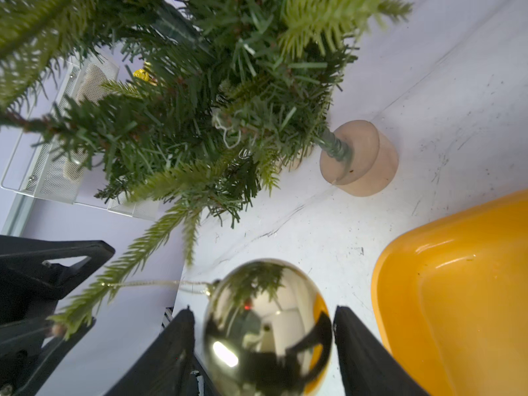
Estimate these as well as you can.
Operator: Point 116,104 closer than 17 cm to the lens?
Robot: Yes
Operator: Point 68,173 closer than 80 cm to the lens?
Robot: Yes
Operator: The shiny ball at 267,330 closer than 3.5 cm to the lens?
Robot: No
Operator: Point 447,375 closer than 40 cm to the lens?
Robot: Yes
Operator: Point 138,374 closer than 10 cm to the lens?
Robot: Yes
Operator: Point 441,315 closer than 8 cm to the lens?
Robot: No
